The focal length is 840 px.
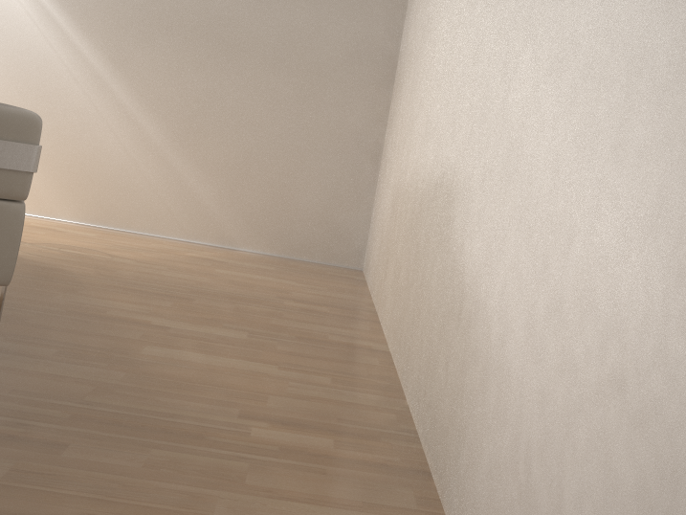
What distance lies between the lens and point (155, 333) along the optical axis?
8.29 feet

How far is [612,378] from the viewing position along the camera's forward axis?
0.87 m

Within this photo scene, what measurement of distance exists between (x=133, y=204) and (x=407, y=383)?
2676 mm

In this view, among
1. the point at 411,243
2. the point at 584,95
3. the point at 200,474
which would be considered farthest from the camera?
the point at 411,243

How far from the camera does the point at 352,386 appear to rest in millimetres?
2324

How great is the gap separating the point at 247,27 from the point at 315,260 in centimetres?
133

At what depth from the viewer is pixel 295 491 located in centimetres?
158

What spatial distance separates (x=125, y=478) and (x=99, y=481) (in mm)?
46

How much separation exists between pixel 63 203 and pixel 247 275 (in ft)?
4.40

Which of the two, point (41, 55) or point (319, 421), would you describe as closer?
point (319, 421)

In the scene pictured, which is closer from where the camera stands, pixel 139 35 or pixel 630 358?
pixel 630 358

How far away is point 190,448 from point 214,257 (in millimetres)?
2538

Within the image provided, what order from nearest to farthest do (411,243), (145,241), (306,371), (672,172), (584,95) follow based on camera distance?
(672,172)
(584,95)
(306,371)
(411,243)
(145,241)

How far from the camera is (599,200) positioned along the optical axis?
3.16 ft

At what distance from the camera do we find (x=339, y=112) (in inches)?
179

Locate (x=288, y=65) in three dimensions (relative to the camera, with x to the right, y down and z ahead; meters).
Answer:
(-0.30, -1.04, 4.50)

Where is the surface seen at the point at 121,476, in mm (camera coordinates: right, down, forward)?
(-374, 361, 1526)

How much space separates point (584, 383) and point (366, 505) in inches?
28.5

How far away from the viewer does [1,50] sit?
14.6ft

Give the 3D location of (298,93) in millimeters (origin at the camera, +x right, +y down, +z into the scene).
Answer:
(-243, -890, 4520)

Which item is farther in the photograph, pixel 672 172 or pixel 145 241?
pixel 145 241

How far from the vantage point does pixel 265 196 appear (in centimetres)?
459

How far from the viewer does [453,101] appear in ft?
7.30
